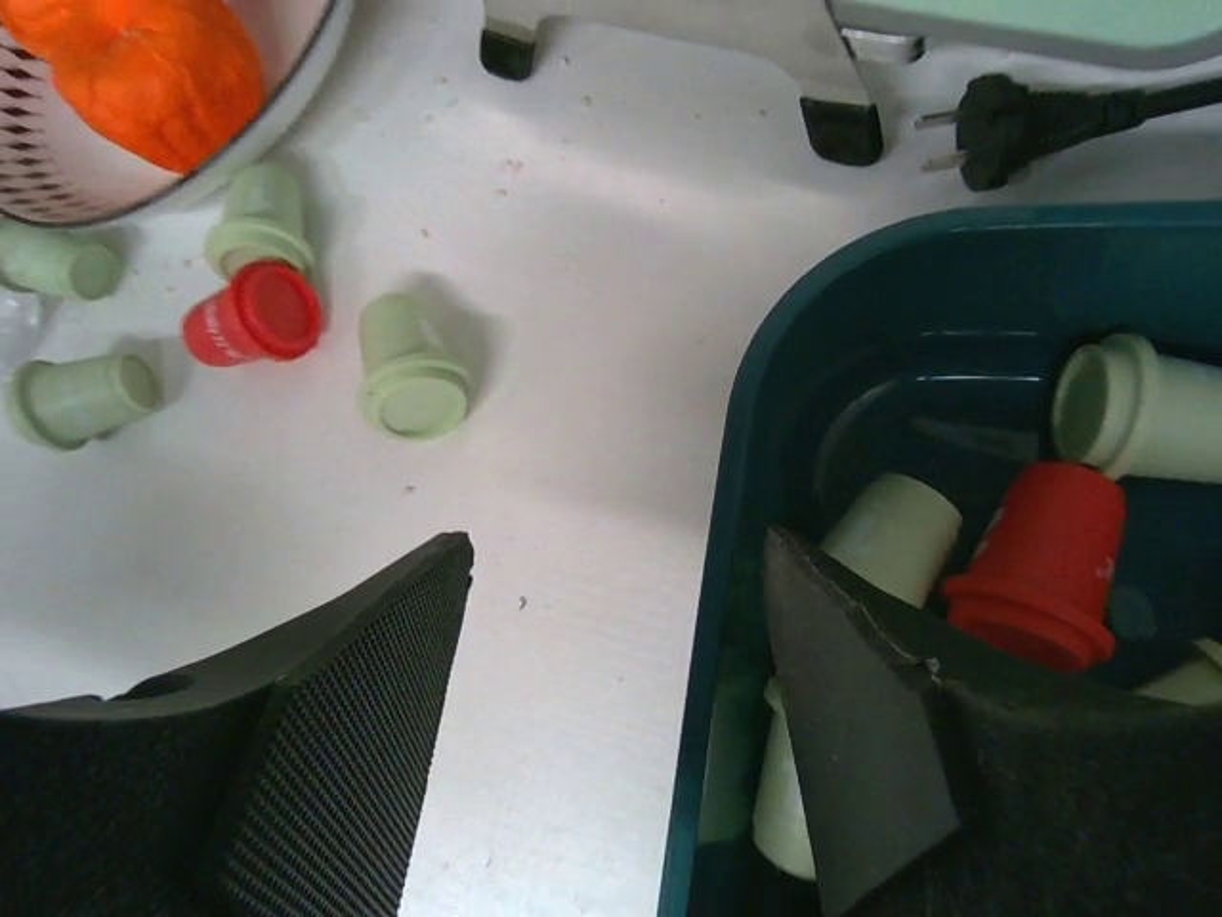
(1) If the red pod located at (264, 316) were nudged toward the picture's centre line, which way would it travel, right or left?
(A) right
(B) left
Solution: (A)
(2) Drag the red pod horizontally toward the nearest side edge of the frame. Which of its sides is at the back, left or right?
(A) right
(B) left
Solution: (A)
